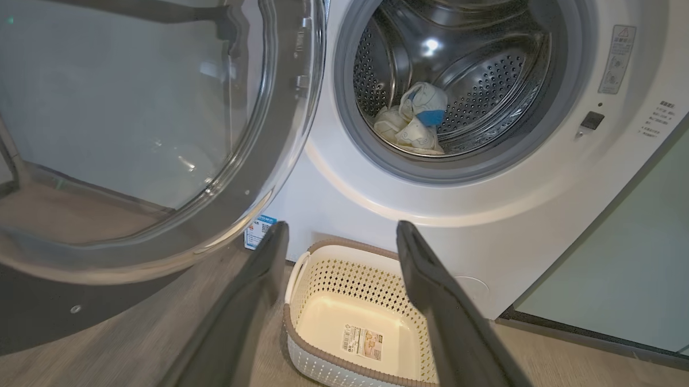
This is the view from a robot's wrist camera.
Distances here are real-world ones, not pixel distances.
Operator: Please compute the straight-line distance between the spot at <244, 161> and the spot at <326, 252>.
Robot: 29.4 centimeters
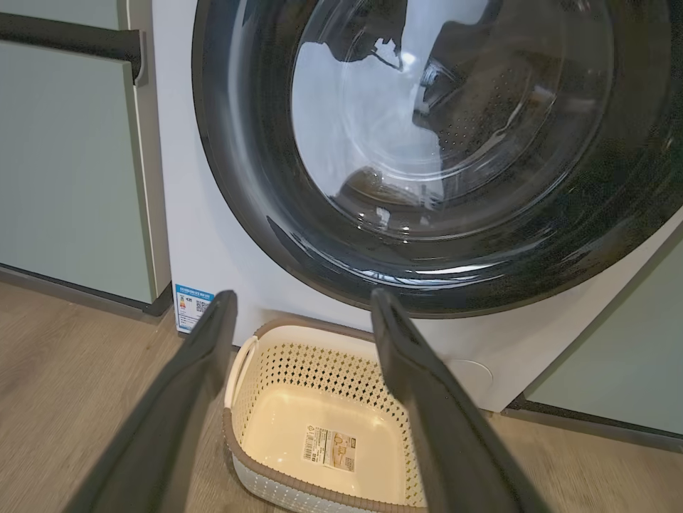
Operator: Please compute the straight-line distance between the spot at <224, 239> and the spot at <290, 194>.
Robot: 13.0 centimeters
